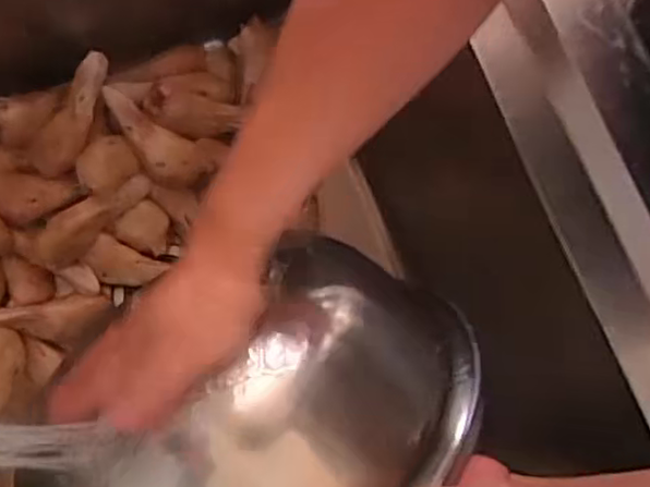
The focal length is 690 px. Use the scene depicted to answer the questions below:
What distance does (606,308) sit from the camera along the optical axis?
510 mm

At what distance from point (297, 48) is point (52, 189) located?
372 millimetres

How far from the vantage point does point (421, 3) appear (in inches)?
13.98

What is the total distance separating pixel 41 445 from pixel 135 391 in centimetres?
6.5

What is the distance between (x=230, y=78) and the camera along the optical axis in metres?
0.739

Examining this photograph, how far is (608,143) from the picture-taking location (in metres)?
0.519

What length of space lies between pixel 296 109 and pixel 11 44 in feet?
1.334

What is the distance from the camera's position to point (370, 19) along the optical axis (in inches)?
14.06

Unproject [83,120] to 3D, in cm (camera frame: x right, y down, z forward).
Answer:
(-22.9, -11.7, 61.0)

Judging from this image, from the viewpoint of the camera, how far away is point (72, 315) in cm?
64.2

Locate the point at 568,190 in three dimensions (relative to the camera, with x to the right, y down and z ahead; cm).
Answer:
(15.1, -3.8, 51.3)

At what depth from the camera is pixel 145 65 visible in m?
0.701

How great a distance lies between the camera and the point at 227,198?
37.7cm

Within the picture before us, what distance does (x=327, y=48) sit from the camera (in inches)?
14.32

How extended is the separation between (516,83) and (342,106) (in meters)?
0.178

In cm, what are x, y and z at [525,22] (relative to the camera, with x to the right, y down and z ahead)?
(12.7, -15.2, 50.6)

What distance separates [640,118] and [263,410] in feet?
1.034
